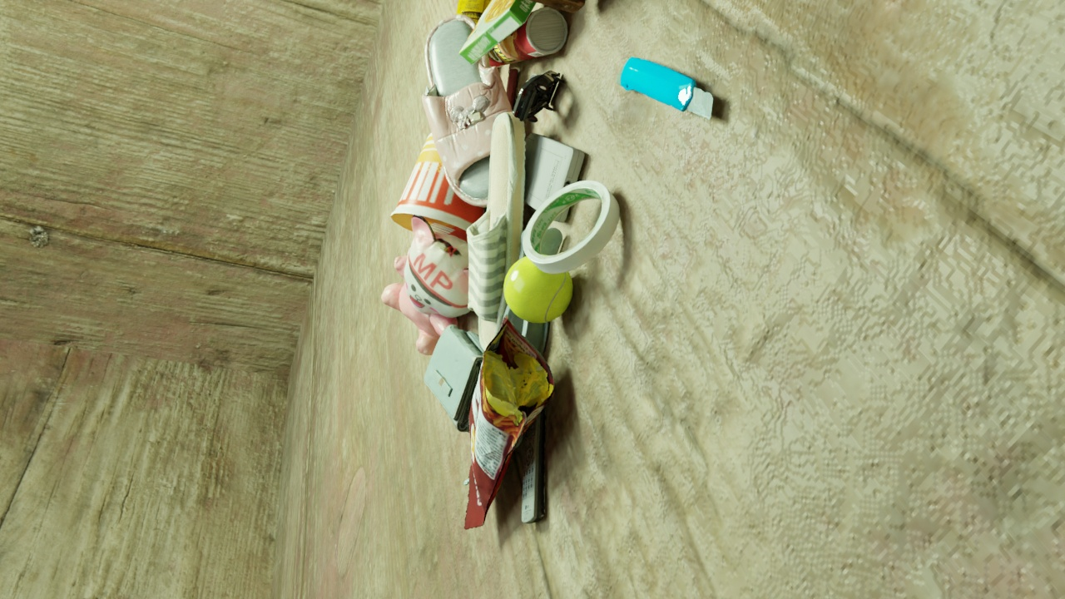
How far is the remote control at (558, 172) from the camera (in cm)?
82.0
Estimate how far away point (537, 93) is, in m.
0.814
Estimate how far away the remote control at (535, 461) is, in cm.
72.8
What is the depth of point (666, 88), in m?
0.609
